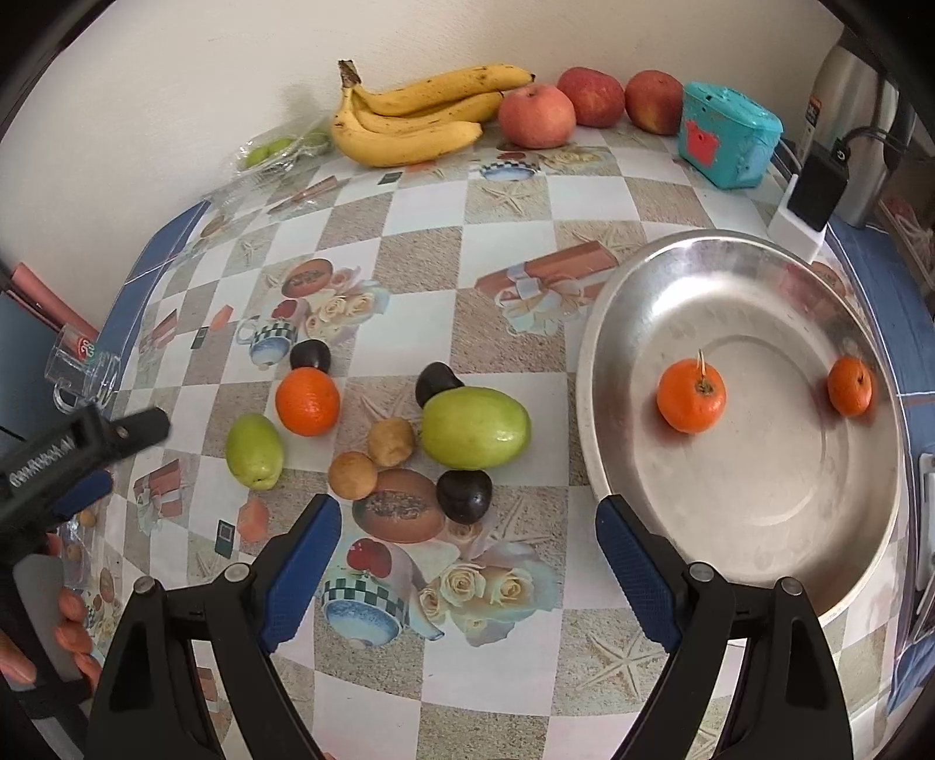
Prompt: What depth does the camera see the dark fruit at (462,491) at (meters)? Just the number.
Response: 0.161

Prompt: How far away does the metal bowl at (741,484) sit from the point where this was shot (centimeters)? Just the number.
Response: 14.5

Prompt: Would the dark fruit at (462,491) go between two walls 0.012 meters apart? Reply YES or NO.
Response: NO.

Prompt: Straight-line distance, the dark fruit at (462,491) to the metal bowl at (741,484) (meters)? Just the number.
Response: 0.149

